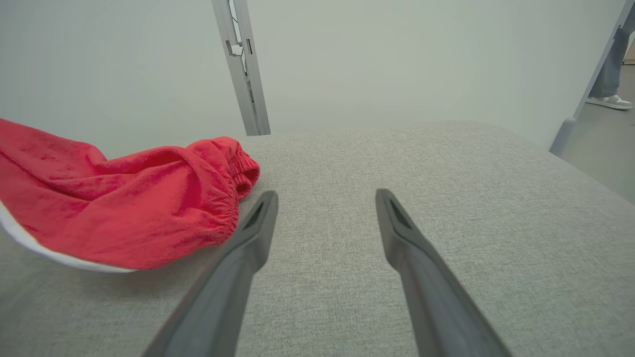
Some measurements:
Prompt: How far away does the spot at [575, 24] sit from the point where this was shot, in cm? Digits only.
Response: 59.6

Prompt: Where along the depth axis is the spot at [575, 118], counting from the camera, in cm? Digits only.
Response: 71.6

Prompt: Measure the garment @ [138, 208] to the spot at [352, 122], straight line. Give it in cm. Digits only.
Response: 63.8

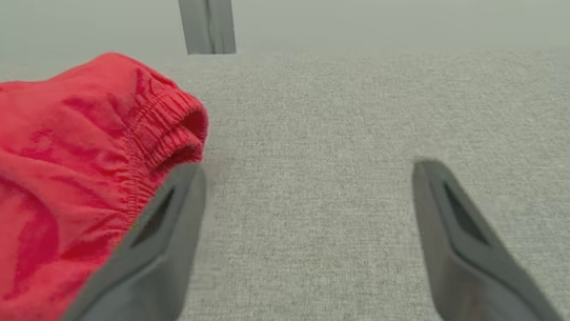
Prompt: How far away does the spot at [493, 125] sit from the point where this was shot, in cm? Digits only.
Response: 33.3

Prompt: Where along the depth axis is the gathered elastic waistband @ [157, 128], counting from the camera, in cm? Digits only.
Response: 24.5

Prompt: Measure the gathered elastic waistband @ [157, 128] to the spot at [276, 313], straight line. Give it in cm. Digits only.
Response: 10.0

